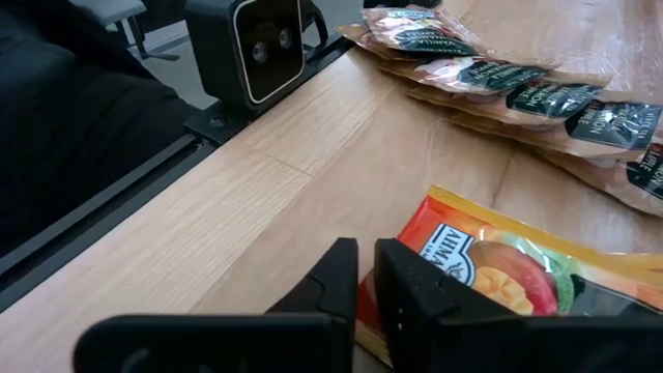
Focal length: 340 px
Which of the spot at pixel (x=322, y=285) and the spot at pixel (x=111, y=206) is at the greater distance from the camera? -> The spot at pixel (x=111, y=206)
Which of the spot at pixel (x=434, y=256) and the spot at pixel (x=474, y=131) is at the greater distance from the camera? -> The spot at pixel (x=474, y=131)
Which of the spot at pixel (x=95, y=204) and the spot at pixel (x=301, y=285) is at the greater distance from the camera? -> The spot at pixel (x=95, y=204)
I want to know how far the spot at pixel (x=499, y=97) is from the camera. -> 0.155 meters
